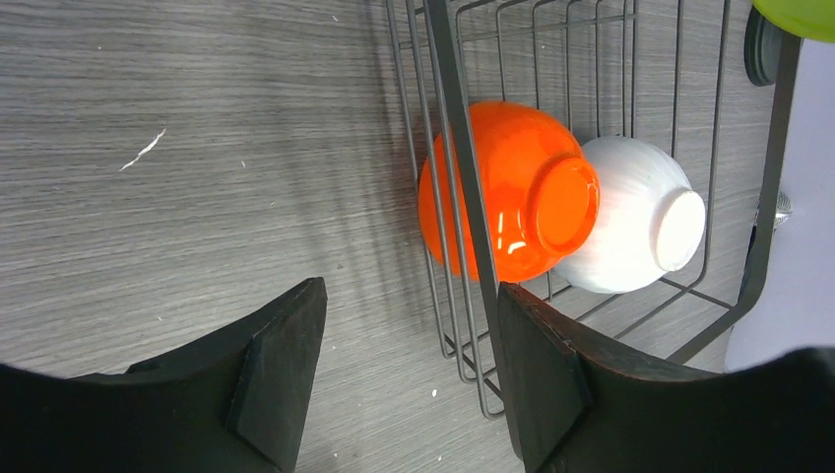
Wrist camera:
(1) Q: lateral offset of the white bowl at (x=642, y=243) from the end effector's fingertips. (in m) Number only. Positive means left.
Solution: -0.147
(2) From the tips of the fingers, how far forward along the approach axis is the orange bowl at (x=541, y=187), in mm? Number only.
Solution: 71
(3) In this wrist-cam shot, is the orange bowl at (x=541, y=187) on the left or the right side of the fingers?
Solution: right
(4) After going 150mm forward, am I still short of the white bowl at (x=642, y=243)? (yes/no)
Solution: No
